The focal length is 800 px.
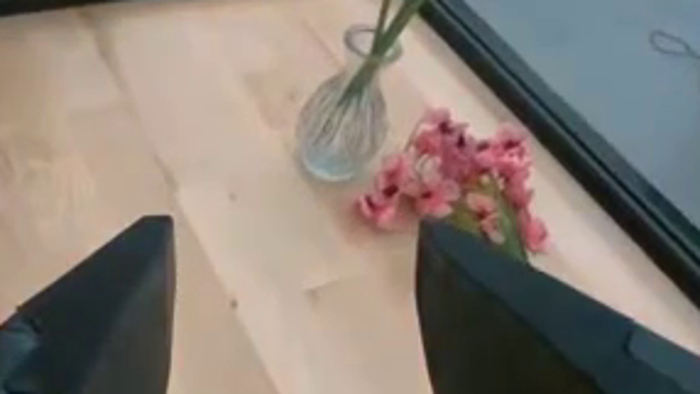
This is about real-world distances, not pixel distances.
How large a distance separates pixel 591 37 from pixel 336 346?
85.12 inches

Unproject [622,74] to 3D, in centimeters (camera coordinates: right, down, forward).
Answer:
(76.0, -35.4, 235.2)

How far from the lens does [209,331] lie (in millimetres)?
459

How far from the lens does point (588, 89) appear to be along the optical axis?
2256 mm

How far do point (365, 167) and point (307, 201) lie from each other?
5.4 centimetres

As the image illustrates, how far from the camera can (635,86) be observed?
232.0cm

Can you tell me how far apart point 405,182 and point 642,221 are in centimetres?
18.0

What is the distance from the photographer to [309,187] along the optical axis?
55.7cm

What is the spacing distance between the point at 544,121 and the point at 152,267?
601 mm

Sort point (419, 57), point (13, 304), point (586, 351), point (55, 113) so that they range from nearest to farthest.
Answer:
1. point (586, 351)
2. point (13, 304)
3. point (55, 113)
4. point (419, 57)

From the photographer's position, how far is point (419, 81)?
669 millimetres

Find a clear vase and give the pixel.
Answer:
(343, 123)

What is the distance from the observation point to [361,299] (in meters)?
0.506

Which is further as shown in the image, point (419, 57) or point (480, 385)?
point (419, 57)

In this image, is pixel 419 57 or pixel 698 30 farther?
pixel 698 30

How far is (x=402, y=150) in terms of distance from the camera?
0.605m

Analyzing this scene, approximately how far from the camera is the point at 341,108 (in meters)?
0.522

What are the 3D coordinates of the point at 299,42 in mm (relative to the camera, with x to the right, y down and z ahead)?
(-44, -131, 662)
